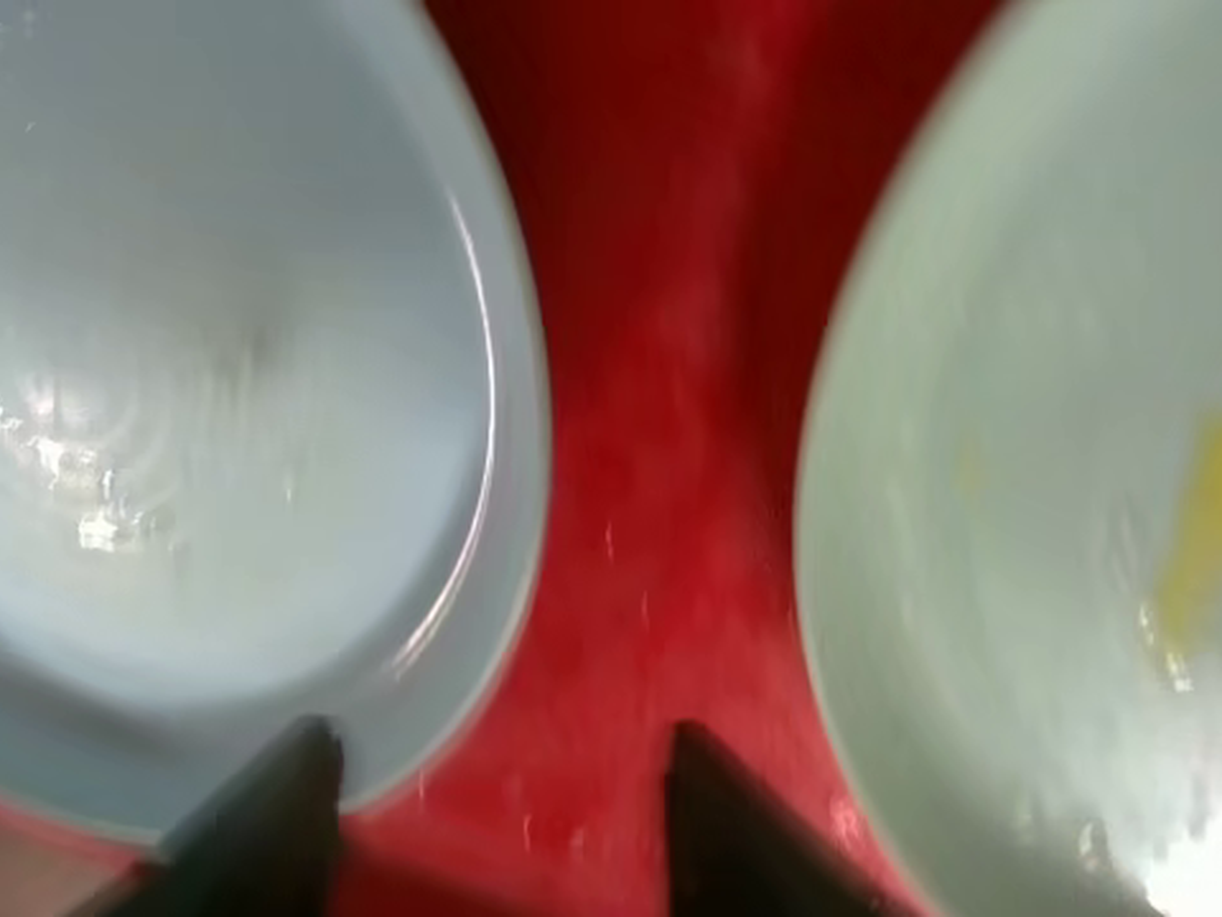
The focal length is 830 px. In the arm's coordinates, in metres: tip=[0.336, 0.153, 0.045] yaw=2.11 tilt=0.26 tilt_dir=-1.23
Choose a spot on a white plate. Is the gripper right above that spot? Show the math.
White plate: at (1080, 785)
Going straight down, the gripper lands at: (568, 562)
Offset right in the picture: about 0.079 m
Offset up in the picture: about -0.022 m
Picture right, in the arm's axes = (cos(yaw), sin(yaw)) = (cos(2.11), sin(2.11)) = (-0.513, 0.858)
Picture up, in the arm's axes = (-sin(yaw), cos(yaw)) = (-0.858, -0.513)
Move = offset right * picture right + offset up * picture up = 0.079 * (-0.513, 0.858) + (-0.022) * (-0.858, -0.513) = (-0.022, 0.079) m
Goal = tip + move = (0.336, 0.153) + (-0.022, 0.079) = (0.314, 0.232) m
Distance to move = sqrt((-0.022)^2 + 0.079^2) = 0.082 m
Lined up (within 0.02 m)? 0.082 >= 0.02, so no
